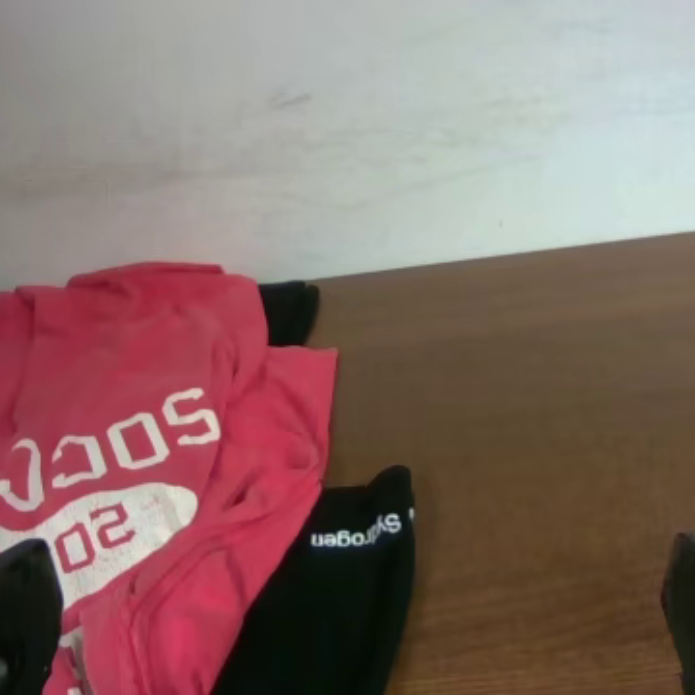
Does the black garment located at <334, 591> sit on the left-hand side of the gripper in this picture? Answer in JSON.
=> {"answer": true}
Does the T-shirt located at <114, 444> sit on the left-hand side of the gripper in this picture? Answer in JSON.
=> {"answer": true}
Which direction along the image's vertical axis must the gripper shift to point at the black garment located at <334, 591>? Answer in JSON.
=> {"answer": "down"}
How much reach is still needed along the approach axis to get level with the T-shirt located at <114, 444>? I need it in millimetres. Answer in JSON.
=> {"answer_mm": 235}
